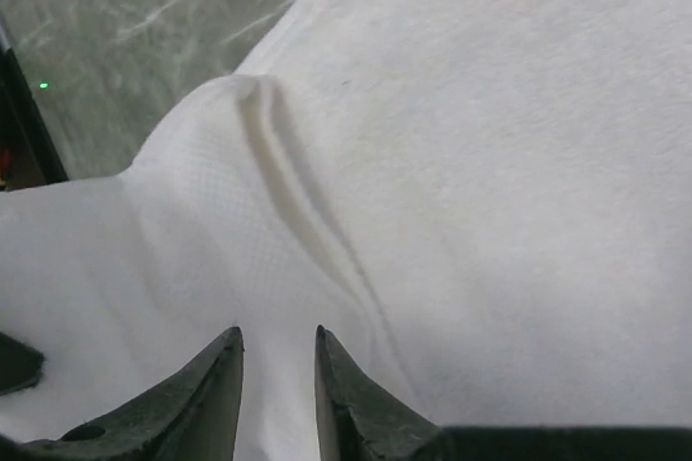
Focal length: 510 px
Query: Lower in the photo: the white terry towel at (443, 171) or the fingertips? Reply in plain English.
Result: In the photo, the fingertips appear lower than the white terry towel at (443, 171).
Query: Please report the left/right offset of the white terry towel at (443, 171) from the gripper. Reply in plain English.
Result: 2.1 inches right.
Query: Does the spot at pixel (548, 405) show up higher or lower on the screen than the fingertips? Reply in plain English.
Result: In the photo, the spot at pixel (548, 405) appears lower than the fingertips.
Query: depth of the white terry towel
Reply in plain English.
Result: Looks like 6.6 inches.
